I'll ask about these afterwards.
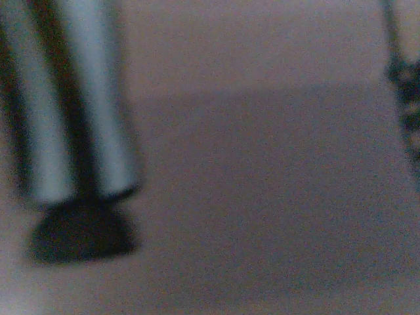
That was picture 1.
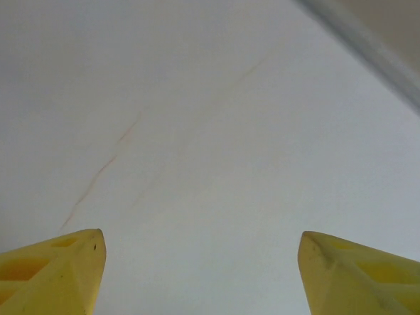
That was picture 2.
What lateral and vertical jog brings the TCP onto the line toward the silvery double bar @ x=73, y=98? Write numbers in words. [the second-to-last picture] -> five centimetres to the left; five centimetres up
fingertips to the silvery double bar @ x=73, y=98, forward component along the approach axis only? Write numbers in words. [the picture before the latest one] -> three centimetres
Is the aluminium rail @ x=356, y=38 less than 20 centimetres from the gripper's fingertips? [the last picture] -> nope
